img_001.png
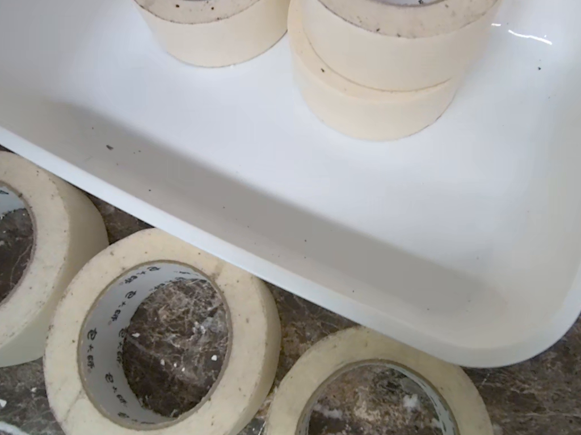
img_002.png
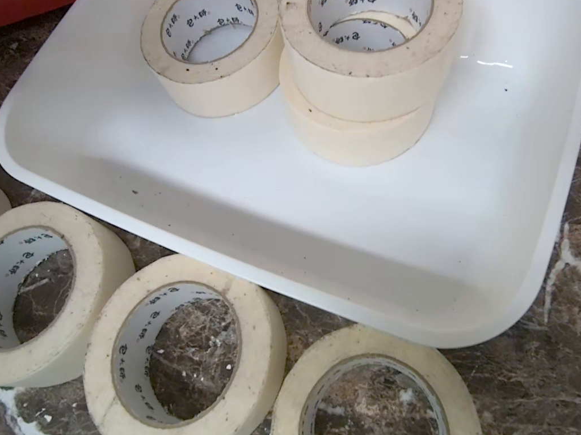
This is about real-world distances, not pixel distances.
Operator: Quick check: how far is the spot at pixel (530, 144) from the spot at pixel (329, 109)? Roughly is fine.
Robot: 6 in.
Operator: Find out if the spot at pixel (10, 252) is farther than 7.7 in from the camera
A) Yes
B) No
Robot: A) Yes
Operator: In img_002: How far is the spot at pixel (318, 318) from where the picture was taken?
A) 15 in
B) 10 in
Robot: B) 10 in
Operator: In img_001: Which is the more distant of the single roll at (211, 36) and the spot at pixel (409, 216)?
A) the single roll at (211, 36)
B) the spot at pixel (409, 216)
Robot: A) the single roll at (211, 36)
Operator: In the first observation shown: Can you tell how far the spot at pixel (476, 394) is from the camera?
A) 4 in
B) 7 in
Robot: B) 7 in
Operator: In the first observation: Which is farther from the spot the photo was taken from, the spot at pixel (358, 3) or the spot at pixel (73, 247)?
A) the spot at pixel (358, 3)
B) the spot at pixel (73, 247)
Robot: B) the spot at pixel (73, 247)
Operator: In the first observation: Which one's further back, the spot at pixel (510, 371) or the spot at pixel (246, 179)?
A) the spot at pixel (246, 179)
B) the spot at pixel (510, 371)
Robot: A) the spot at pixel (246, 179)
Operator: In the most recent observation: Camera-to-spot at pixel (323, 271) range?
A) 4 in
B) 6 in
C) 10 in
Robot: C) 10 in
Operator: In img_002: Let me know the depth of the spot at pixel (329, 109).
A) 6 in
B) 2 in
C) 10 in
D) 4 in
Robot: C) 10 in
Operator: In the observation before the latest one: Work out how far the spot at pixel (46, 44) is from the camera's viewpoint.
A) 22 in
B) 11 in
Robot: B) 11 in
